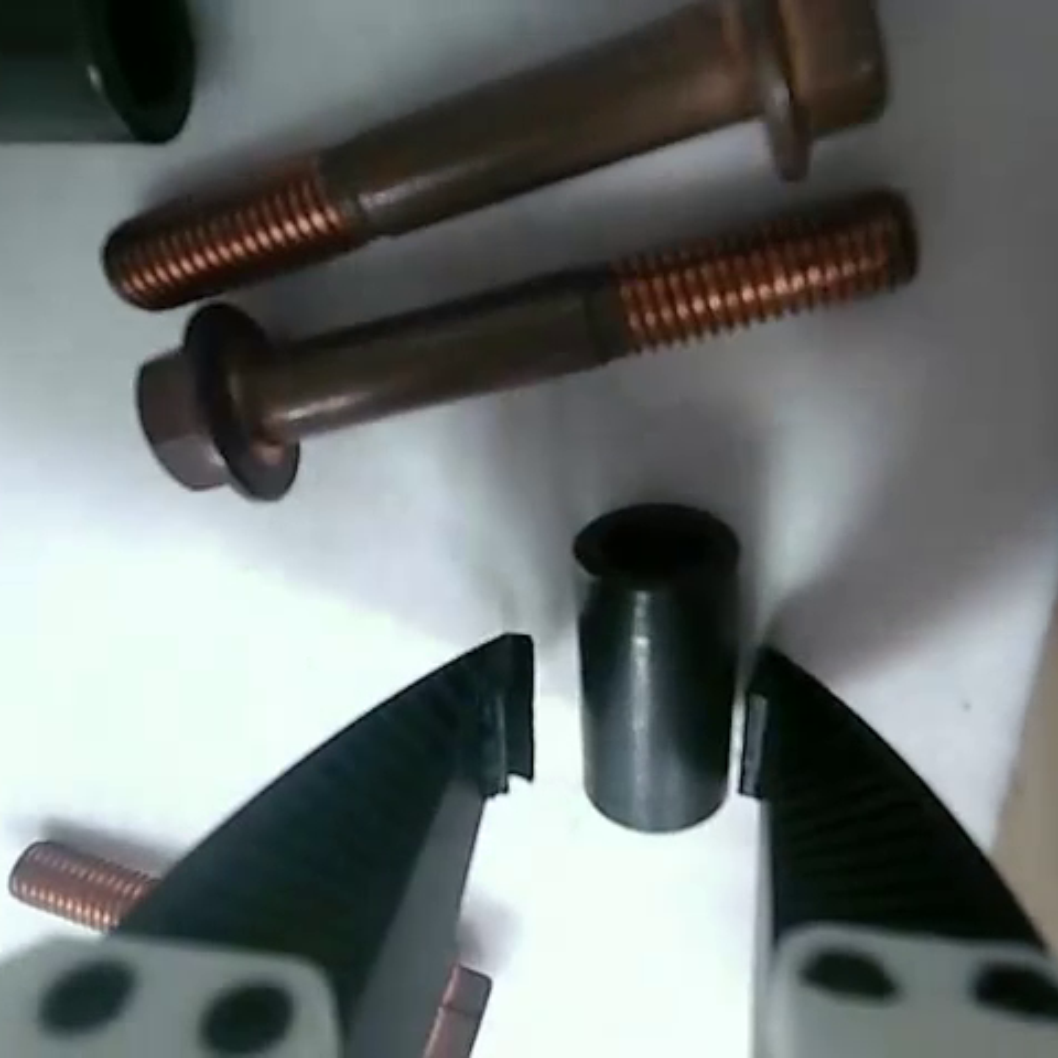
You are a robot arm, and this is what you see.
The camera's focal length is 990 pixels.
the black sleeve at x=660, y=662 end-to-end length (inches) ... 1.7
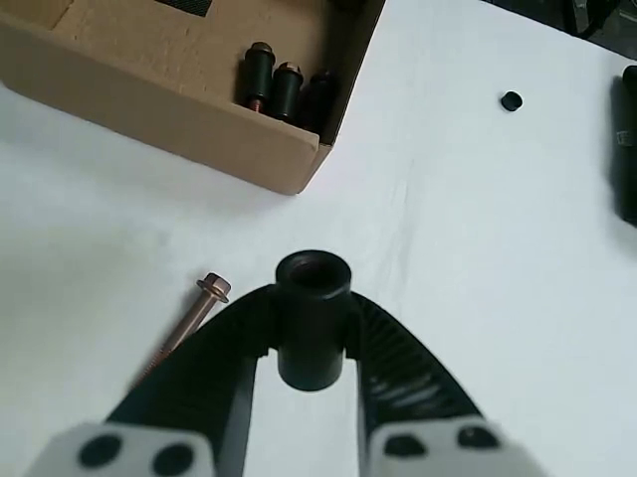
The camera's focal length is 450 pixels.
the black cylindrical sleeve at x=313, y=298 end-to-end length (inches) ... 1.6
